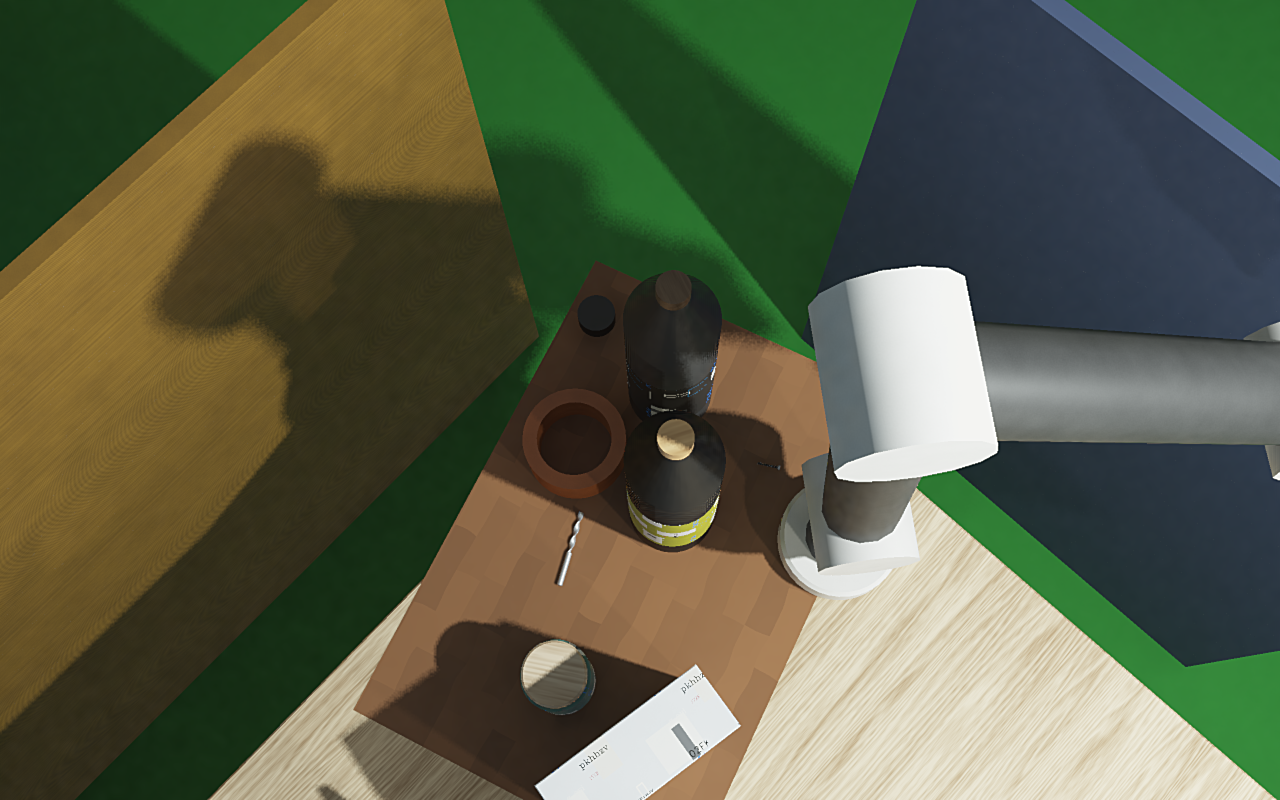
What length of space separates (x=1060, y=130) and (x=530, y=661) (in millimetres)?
727

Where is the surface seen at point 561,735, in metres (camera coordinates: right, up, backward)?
(-0.077, -0.331, -1.259)

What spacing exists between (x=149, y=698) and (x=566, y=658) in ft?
3.774

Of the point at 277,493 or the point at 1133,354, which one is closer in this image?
the point at 1133,354

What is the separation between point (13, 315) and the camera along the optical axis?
1.098 m

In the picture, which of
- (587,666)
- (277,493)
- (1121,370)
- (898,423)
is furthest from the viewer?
(277,493)

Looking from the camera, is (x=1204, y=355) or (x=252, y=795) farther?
(x=252, y=795)

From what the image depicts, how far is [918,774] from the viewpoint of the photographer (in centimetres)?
124.5

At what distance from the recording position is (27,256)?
3.548ft

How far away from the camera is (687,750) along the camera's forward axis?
1.034 m

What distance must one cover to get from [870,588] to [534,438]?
367mm

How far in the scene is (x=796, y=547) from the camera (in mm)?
1271

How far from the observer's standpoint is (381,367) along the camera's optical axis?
182.5 centimetres

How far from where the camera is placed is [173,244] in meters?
1.210

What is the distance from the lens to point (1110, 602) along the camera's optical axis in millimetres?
2154

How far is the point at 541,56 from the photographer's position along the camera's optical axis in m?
2.452

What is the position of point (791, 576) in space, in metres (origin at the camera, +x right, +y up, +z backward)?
(0.153, -0.178, -1.289)

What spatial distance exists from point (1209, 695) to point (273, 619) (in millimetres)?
1572

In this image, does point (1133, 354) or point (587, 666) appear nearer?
point (1133, 354)

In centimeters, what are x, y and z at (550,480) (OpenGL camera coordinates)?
(-9.0, -8.1, -127.9)

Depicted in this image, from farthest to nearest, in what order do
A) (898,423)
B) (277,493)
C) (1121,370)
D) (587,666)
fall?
(277,493), (587,666), (1121,370), (898,423)

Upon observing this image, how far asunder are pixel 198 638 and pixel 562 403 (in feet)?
3.340

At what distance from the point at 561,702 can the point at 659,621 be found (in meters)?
0.168
